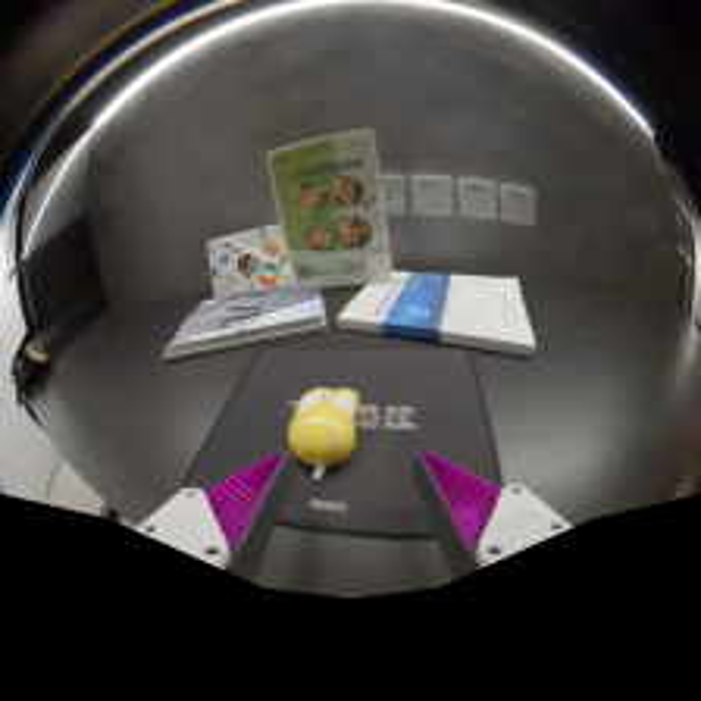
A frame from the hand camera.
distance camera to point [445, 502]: 4 inches
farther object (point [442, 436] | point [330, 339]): Point [330, 339]
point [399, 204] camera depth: 20 inches
